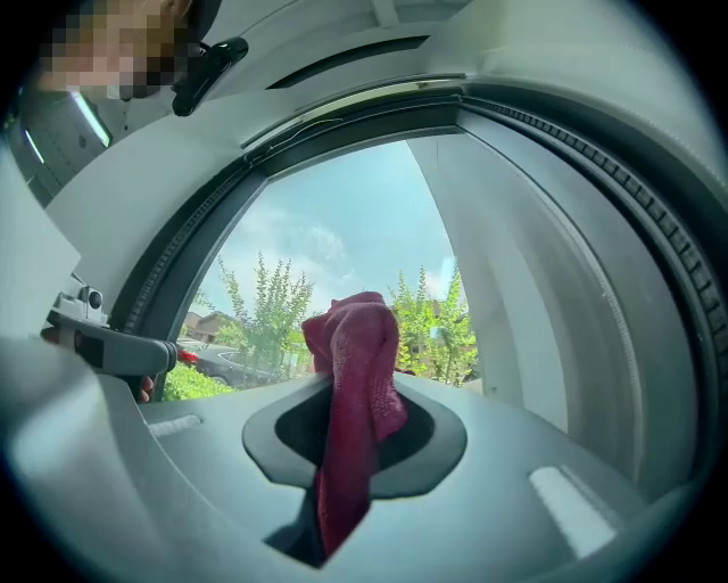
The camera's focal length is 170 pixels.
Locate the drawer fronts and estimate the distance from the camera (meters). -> I can't spot any drawer fronts.
